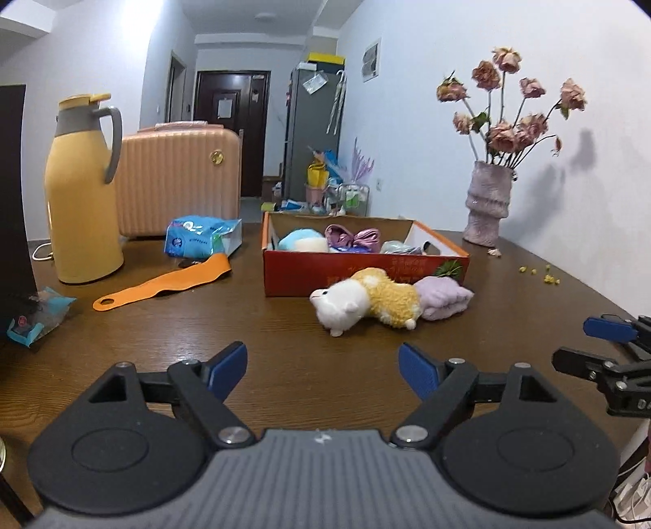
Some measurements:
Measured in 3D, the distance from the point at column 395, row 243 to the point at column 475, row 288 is 170 mm.
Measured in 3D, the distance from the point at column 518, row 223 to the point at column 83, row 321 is 1138 mm.
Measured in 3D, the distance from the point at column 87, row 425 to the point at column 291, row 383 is 235 mm.
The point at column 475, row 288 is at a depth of 506 mm.
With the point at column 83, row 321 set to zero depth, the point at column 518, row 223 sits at 562 mm.
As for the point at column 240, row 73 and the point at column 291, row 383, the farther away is the point at column 240, row 73.
